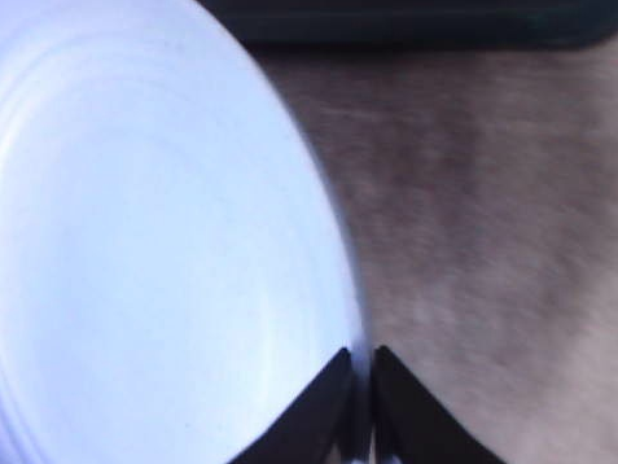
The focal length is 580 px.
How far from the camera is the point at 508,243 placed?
181mm

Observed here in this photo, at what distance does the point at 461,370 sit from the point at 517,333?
0.076 ft

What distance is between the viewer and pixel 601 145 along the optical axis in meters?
0.16

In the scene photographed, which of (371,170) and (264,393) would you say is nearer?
(264,393)

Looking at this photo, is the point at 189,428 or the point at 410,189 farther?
the point at 410,189

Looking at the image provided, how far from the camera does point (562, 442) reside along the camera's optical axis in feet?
0.57

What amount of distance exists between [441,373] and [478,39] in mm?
110

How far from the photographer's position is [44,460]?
197 mm

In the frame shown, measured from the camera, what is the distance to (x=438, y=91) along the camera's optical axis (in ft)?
0.64

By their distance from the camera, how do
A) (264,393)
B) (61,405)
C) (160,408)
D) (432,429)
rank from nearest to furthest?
(432,429) < (264,393) < (160,408) < (61,405)

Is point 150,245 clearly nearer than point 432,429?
No

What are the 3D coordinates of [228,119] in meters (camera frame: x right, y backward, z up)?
(-0.019, -0.142, 0.027)

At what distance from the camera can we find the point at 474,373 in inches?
7.42

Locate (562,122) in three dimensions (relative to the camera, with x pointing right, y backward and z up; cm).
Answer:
(7.6, -17.1, 3.3)

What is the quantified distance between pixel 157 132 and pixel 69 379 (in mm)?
87

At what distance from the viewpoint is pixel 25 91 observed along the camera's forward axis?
176 mm

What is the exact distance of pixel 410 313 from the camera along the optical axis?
0.20 m

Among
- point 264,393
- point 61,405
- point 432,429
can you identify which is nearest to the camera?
point 432,429

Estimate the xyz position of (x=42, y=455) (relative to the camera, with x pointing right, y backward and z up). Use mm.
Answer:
(-85, -197, -71)

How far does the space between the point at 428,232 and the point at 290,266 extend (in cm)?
7.4

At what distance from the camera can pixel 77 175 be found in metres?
0.18

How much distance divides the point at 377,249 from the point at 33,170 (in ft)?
0.37

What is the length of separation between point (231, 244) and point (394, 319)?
0.08 meters
